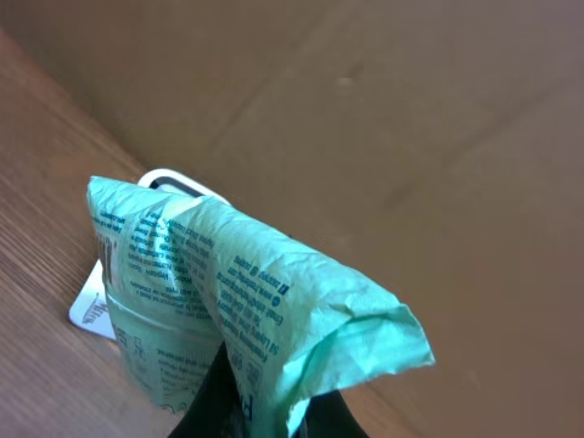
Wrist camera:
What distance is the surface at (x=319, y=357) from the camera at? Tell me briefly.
Looks like 72 mm.
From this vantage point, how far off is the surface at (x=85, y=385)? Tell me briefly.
Approximately 279 mm.
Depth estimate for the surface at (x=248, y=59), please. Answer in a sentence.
The depth is 327 mm.
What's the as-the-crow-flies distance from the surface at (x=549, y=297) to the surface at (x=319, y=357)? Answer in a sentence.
It's about 320 mm.
